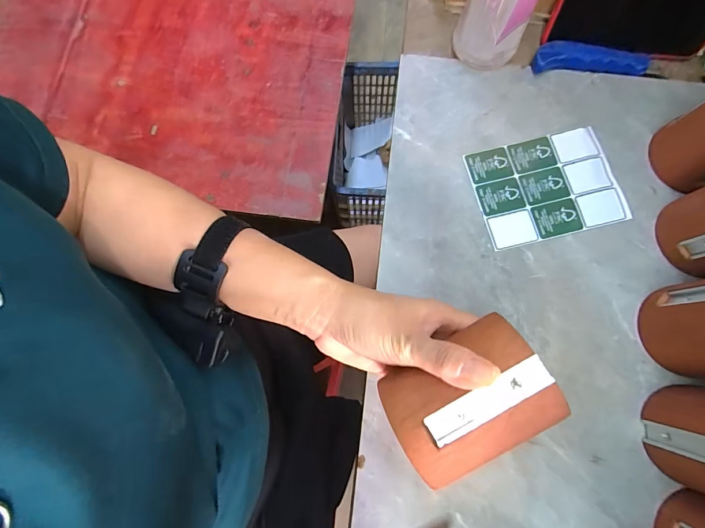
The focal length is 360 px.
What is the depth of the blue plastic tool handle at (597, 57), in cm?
37.9
